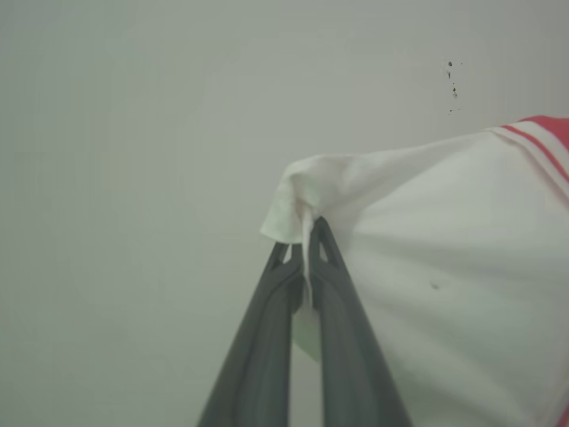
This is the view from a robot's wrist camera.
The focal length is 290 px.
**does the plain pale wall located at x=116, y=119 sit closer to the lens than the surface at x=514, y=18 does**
No.

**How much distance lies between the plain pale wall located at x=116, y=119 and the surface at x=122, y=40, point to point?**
Approx. 11.2 centimeters.

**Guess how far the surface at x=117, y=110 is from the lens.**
Approx. 43.5 centimeters.

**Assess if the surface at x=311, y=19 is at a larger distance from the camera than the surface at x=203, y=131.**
No.

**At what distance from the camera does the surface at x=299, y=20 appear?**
Approx. 38.1 centimeters.

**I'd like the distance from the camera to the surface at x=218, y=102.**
Approx. 42.4 centimeters.

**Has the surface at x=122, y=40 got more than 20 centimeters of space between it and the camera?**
Yes.

